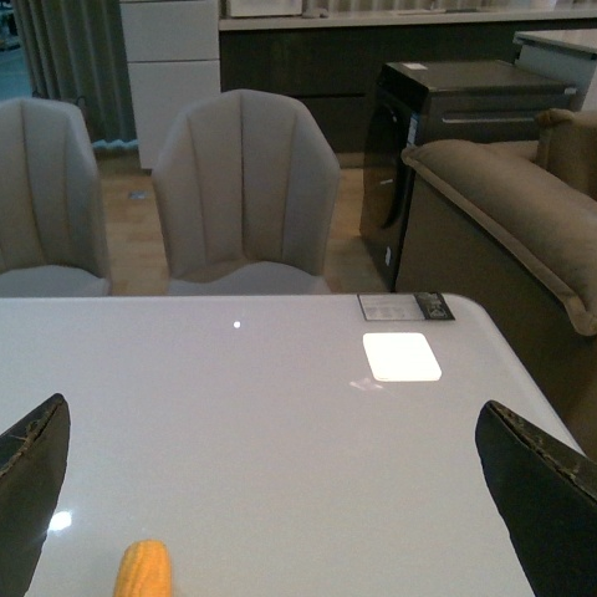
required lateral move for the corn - Left
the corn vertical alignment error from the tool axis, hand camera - 30 centimetres down
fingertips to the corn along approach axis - 15 centimetres
